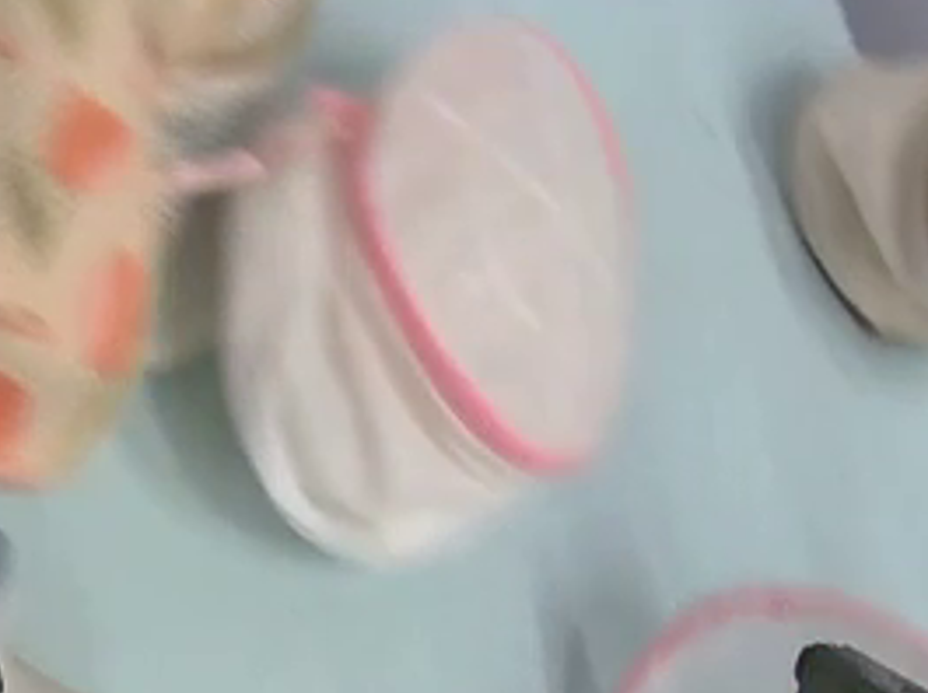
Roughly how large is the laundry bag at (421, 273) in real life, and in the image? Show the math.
True size ≈ 13.8 cm
Opposite edges: (340, 96), (520, 487)
Size in the image = sqrt((520 - 340)^2 + (487 - 96)^2) = 430 px
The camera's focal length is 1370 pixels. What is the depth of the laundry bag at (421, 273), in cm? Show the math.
Depth = focal length * true size / size in the image = 1370 * 13.8 / 430 = 44.0 cm
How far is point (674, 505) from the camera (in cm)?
59.2
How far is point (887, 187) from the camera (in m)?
0.649
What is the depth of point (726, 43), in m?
0.709
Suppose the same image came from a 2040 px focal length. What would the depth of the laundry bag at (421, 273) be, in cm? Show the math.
Depth = focal length * true size / size in the image = 2040 * 13.8 / 430 = 65.5 cm
